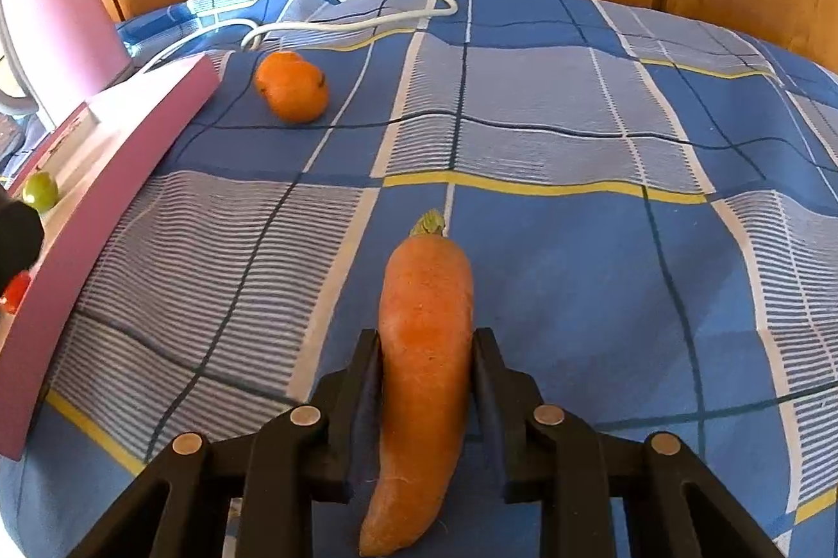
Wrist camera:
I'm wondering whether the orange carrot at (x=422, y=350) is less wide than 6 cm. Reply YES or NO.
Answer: YES
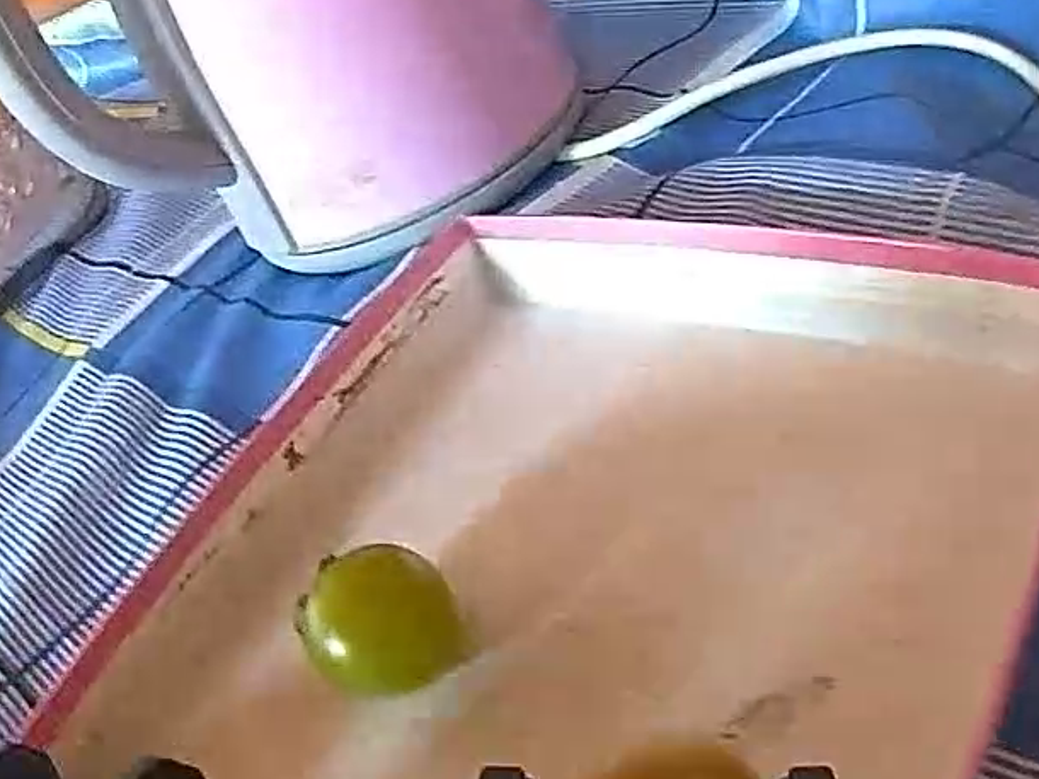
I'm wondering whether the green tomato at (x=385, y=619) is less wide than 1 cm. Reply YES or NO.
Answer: NO
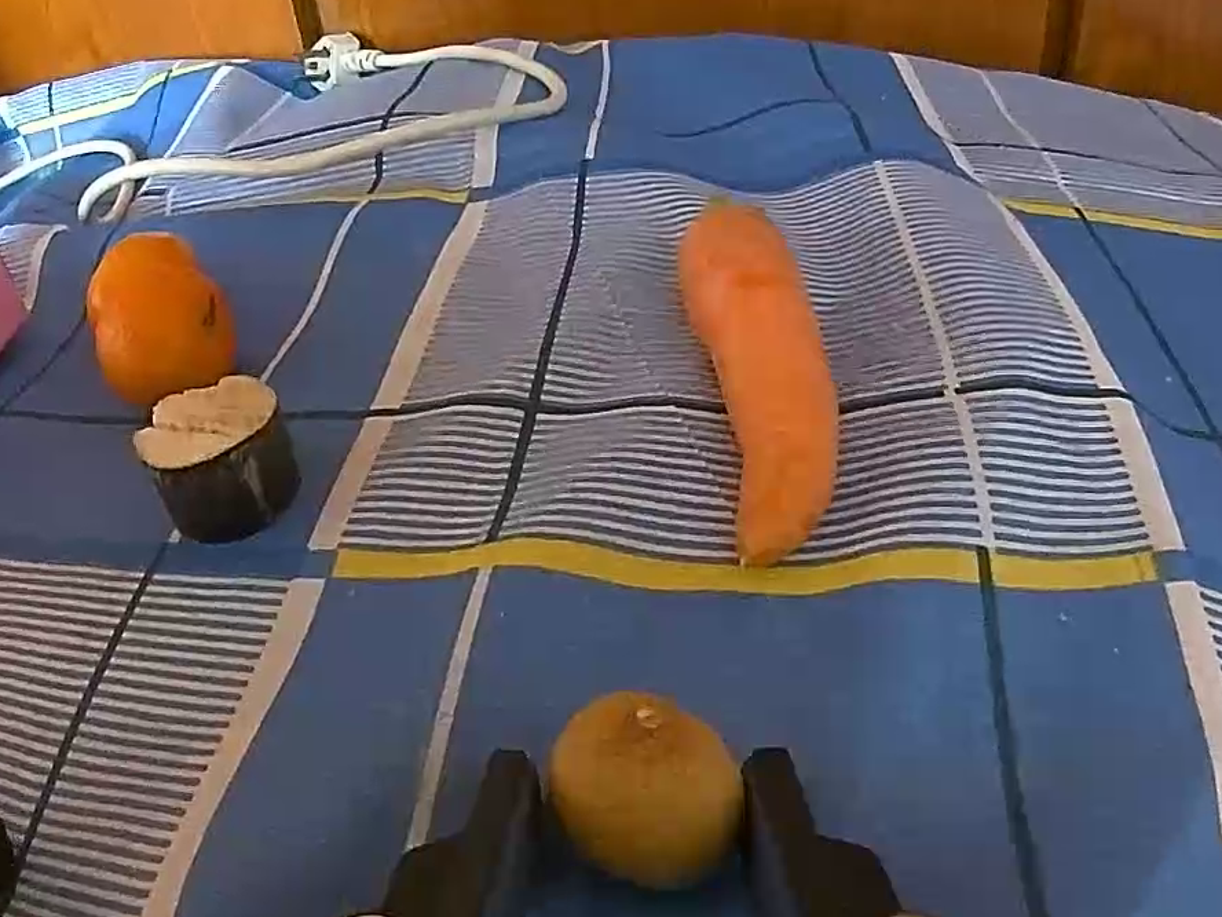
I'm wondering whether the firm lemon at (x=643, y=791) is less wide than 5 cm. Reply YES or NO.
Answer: YES
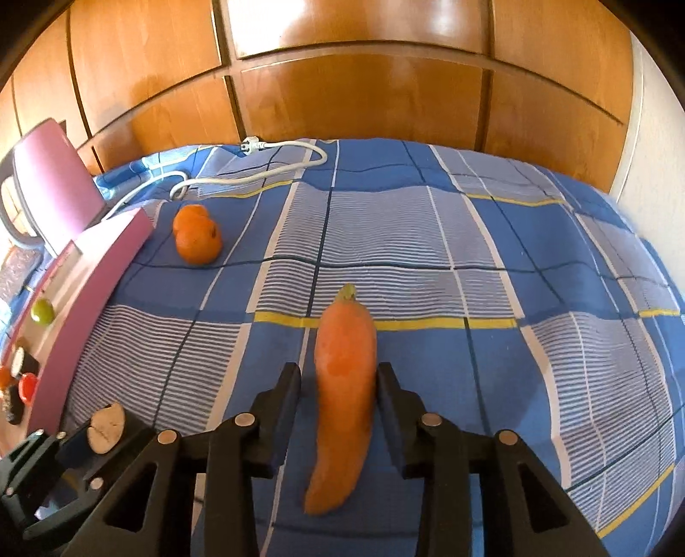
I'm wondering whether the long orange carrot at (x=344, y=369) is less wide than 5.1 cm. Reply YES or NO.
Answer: YES
